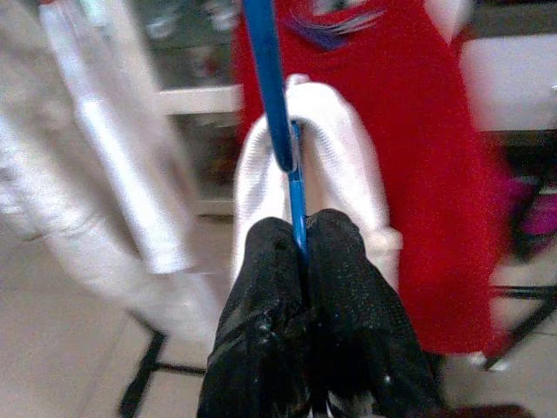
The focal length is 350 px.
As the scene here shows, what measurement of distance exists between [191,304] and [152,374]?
542 millimetres

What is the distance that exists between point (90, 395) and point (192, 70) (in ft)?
2.721

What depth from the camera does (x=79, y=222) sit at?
31.3 cm

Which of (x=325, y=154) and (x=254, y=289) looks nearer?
(x=254, y=289)

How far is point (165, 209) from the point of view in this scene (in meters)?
0.320

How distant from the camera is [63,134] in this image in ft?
1.046

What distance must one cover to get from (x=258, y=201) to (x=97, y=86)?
0.234 metres

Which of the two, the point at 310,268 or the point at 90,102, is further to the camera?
the point at 90,102

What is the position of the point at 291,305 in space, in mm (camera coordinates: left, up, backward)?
(-2, -18, -63)

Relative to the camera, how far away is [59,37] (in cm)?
27.2

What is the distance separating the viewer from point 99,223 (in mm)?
324

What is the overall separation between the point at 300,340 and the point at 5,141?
329 mm

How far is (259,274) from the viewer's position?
0.226 feet

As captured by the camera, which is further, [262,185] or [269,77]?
[262,185]

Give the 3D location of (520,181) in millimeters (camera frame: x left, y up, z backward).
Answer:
(-617, 59, -899)

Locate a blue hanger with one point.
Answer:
[276,104]

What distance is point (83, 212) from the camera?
0.317 m

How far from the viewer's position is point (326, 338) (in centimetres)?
6.2
